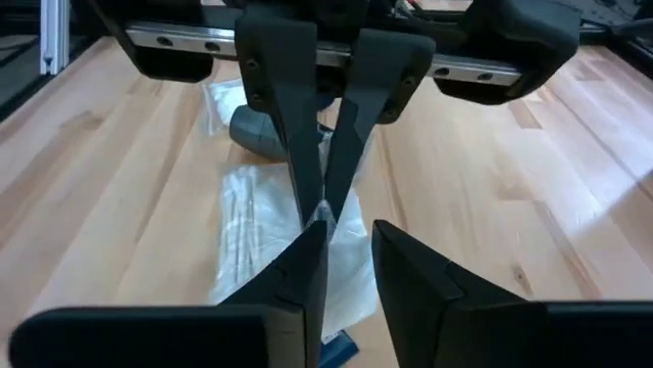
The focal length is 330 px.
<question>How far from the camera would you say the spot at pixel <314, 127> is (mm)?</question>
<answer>~122 mm</answer>
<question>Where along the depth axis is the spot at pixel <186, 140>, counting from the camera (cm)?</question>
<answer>~30.9 cm</answer>
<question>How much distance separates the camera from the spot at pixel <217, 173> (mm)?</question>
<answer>~279 mm</answer>
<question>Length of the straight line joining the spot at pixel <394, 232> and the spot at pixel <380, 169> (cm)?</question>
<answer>~19.5 cm</answer>
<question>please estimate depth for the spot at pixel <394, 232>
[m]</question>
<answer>~0.096 m</answer>
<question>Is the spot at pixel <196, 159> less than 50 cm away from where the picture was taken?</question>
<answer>Yes</answer>
